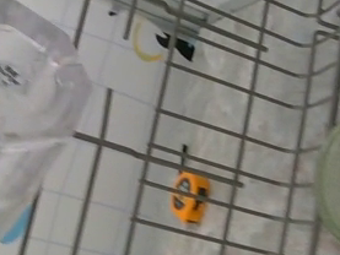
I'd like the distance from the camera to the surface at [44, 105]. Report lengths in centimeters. I'd estimate 15.9 centimeters.
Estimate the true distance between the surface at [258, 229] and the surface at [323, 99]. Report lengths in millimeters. ~139 millimeters
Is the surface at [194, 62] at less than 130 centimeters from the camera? yes
